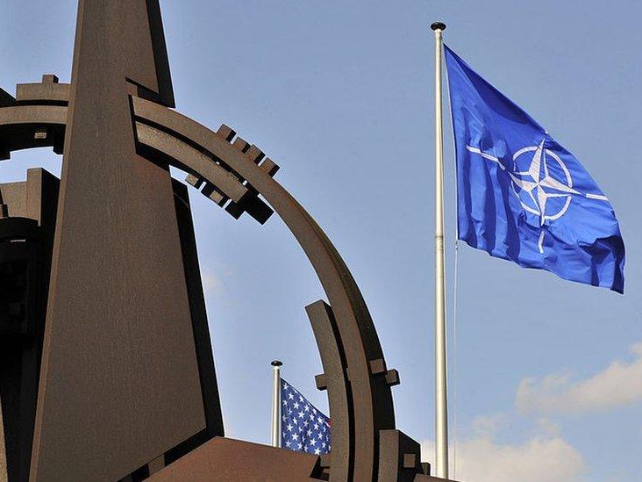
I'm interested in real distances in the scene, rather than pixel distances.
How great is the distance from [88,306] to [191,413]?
97 centimetres

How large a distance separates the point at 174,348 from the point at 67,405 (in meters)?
0.84

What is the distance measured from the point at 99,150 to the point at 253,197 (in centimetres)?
114

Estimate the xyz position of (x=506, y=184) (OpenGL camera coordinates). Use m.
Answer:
(1.94, 0.59, -15.39)

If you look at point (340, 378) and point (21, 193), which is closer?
point (340, 378)

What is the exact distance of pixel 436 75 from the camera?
1528 cm

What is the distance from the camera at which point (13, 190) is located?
1089cm

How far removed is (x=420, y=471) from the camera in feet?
30.1

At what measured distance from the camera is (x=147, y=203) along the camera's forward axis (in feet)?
33.0

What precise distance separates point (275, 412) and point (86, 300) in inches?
495

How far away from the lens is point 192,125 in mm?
9979

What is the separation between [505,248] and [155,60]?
5538 millimetres

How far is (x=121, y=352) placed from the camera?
31.2ft

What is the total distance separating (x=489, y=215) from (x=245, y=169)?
5.79m

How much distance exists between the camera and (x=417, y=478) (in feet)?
29.7

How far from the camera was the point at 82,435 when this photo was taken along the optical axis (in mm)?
9218

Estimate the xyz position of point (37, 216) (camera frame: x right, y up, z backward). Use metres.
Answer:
(-2.08, 0.18, -10.67)

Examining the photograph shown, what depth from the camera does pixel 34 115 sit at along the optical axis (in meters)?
10.3

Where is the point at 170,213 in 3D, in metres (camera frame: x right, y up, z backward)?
(-1.04, 0.19, -10.14)
